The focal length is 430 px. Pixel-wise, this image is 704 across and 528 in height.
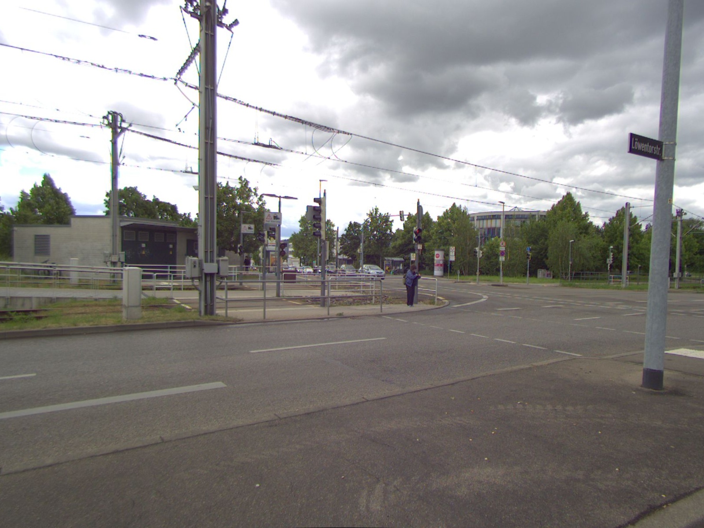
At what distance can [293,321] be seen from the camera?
10.6m

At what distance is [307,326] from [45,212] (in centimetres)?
4098

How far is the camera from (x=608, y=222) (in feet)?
230

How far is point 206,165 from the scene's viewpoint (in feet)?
36.6

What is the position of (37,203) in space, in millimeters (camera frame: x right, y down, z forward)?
(-29636, -5490, 40288)

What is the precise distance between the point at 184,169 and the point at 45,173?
29.2 m

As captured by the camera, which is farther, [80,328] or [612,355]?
[80,328]

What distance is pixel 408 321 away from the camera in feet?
36.1

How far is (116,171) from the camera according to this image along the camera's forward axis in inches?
864

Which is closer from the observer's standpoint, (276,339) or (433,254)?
(276,339)

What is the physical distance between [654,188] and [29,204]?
48.6 meters

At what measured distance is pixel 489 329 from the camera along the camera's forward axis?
10.0 meters

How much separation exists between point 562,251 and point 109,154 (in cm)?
5280

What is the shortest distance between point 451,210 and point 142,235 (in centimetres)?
5721

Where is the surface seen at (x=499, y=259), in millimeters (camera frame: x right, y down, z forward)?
(19140, -555, 56714)

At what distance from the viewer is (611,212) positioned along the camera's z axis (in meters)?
69.2

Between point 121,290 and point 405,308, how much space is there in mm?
8250

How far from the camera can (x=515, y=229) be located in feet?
186

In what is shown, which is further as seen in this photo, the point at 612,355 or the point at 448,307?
the point at 448,307

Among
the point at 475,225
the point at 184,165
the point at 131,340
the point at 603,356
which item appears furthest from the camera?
the point at 475,225

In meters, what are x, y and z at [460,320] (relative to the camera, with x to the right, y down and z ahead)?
(2.83, 1.43, 11.41)

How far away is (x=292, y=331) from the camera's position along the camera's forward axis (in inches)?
367

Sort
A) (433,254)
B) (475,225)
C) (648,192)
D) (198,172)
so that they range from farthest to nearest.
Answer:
(475,225), (433,254), (198,172), (648,192)
